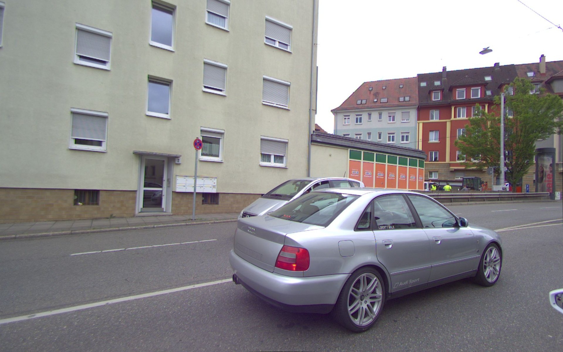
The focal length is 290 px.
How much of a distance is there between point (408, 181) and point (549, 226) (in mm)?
11624

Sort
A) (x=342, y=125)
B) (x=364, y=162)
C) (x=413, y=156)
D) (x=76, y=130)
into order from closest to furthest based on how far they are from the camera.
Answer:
1. (x=76, y=130)
2. (x=364, y=162)
3. (x=413, y=156)
4. (x=342, y=125)

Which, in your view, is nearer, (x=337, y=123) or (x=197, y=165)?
(x=197, y=165)

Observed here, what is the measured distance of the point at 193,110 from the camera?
12337 millimetres

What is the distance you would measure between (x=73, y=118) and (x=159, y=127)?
9.28 ft

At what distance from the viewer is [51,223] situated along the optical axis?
8989mm

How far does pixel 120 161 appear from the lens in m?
10.9

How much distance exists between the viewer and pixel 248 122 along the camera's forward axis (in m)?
13.8

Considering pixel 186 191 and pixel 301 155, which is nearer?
pixel 186 191

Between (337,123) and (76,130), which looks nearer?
(76,130)

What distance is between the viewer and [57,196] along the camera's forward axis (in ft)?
32.4

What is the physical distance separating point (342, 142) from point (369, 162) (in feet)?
9.05

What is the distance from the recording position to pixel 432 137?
47745 millimetres

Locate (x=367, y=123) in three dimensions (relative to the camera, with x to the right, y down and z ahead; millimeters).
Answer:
(14832, -9276, 51294)

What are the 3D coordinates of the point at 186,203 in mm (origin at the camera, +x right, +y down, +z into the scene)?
(-4139, 1042, 12265)

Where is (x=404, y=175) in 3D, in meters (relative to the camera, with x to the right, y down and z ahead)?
(8.48, -0.15, 20.31)

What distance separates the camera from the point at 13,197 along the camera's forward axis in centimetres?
928

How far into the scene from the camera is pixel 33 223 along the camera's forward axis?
350 inches

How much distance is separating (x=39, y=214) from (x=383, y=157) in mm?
17689

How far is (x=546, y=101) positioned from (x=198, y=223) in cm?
2862

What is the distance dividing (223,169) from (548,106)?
2877 centimetres

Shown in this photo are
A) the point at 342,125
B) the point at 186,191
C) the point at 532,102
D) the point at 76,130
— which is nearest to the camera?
the point at 76,130

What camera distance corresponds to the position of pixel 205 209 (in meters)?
12.6
